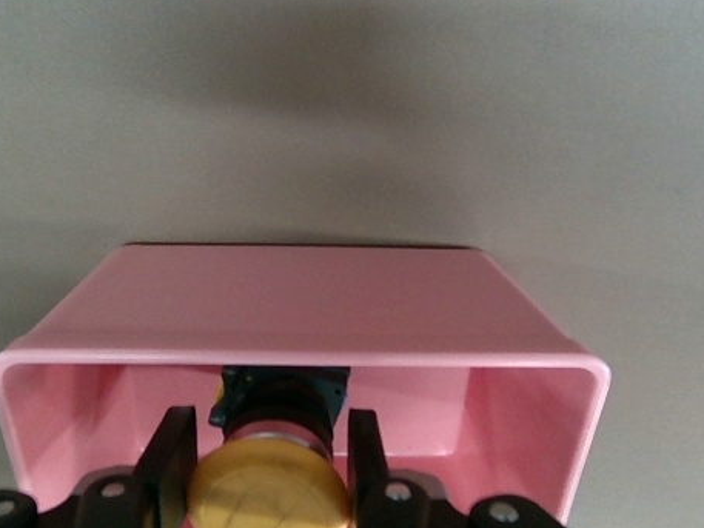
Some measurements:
camera depth of the yellow button seen at (271, 507) ... 14 cm
camera depth of the pink bin seen at (293, 304) ... 16 cm
camera depth of the point at (404, 448) ... 24 cm
camera depth of the point at (680, 16) ... 18 cm
camera depth of the point at (253, 20) ... 17 cm
camera depth of the point at (87, 334) ... 14 cm
Distance (the pink bin seen at (293, 304), the yellow button seen at (271, 507)) ... 5 cm
